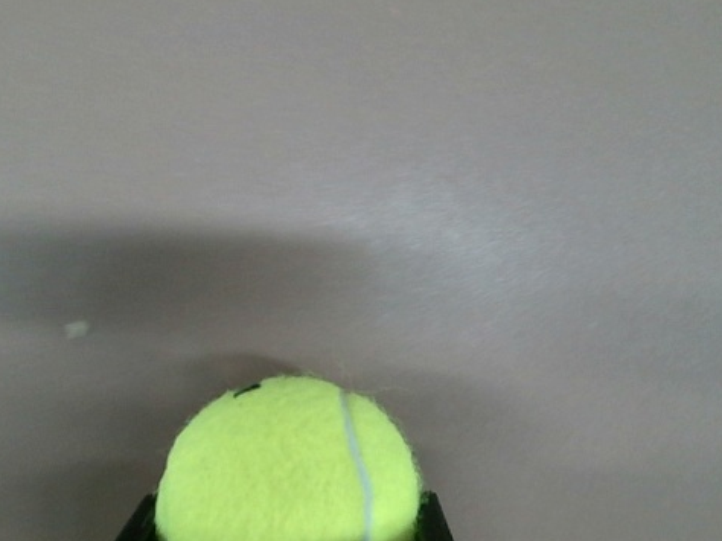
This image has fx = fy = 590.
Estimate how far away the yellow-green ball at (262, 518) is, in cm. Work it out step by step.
Real size ≈ 5.8 cm
Edge pixels: (157, 504), (413, 538)
Apparent size = √((413 - 157)² + (538 - 504)²) = 258 px
Distance = focal length × real size / apparent size = 590 × 5.8 / 258 = 13.3 cm
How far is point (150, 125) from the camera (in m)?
0.18
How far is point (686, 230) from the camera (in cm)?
19.5
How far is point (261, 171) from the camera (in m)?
0.19
